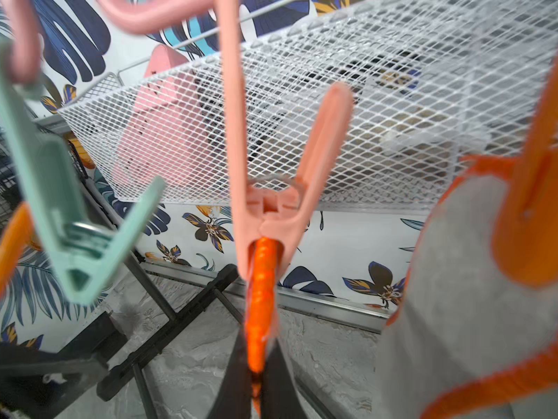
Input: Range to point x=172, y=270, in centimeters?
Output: That's 61.9 cm.
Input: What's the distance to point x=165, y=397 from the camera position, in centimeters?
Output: Maybe 37.7 cm.
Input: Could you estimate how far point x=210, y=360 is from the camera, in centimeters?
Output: The camera is 40.8 cm from point x=210, y=360.
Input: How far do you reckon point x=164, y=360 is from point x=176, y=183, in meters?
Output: Approximately 0.371 m.
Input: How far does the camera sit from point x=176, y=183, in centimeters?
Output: Approximately 21.7 cm.
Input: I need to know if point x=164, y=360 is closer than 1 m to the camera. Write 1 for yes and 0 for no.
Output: 1
